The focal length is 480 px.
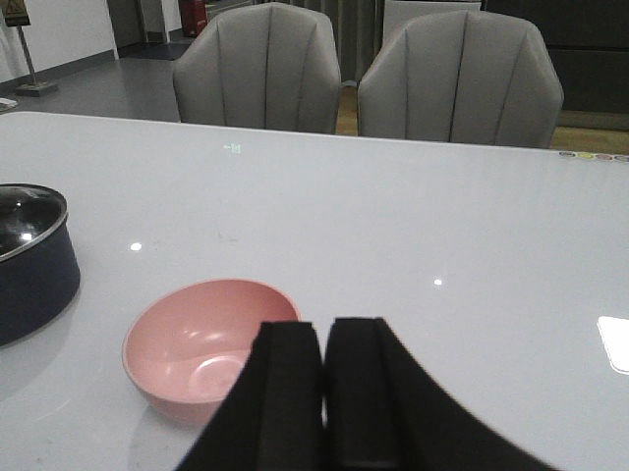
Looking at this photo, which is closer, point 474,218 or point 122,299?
point 122,299

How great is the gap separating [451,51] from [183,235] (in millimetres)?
937

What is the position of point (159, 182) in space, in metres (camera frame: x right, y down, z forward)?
(-0.232, -0.064, 0.741)

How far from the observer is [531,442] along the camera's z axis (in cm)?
35.3

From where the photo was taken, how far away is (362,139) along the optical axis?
89.5 cm

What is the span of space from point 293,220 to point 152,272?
0.625 feet

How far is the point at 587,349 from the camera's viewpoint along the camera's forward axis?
1.416 ft

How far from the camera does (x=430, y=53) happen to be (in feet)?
4.07

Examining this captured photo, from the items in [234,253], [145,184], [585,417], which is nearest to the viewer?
[585,417]

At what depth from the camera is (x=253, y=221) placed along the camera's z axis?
2.082ft

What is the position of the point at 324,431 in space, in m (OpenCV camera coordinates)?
(0.002, 0.038, 0.089)

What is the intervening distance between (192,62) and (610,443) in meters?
1.28

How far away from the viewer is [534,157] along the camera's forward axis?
0.81 meters

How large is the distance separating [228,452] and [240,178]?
0.70 meters

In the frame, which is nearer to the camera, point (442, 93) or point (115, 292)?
point (115, 292)

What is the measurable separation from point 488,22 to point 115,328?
3.750ft

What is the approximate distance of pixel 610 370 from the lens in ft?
1.35

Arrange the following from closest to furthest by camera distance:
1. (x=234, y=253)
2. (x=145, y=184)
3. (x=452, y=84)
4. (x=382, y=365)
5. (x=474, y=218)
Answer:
1. (x=382, y=365)
2. (x=234, y=253)
3. (x=474, y=218)
4. (x=145, y=184)
5. (x=452, y=84)

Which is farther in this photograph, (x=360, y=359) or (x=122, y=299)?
(x=122, y=299)

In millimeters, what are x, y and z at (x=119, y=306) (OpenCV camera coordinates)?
(-191, 82, 485)

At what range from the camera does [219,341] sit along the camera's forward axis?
0.42m

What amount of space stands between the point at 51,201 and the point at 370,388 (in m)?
0.50

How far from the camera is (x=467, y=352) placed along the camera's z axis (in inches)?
16.89
